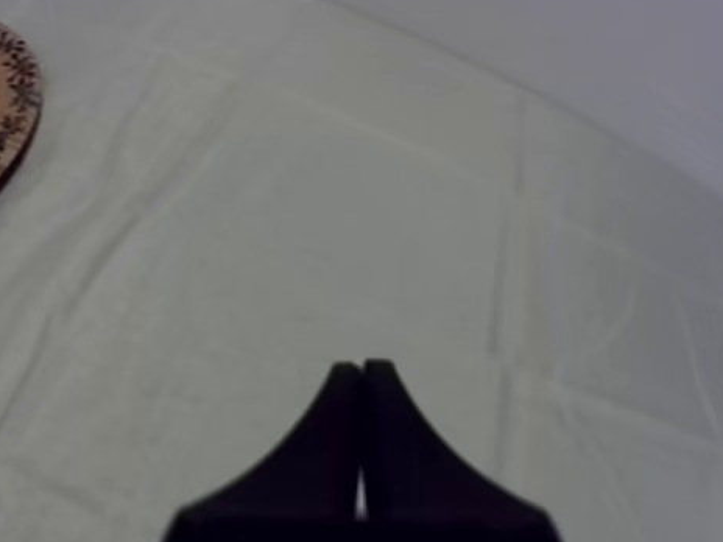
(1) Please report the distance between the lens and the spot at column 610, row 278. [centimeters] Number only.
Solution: 43.2
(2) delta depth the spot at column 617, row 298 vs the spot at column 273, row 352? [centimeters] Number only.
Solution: 10.6
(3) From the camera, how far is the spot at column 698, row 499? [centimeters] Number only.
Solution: 30.7
